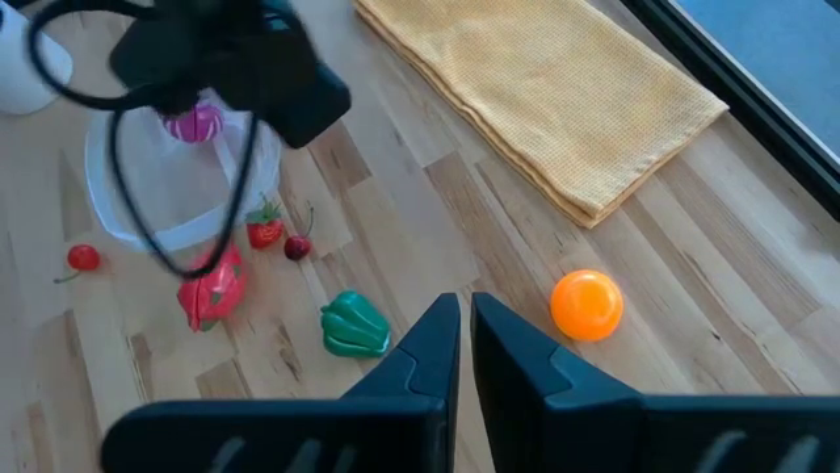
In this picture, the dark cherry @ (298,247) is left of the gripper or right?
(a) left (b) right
a
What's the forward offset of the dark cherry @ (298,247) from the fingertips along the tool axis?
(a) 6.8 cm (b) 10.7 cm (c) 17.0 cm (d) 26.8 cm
d
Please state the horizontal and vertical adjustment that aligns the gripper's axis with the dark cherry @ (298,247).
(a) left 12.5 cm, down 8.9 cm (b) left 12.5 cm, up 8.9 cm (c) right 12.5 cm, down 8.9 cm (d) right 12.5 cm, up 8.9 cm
a
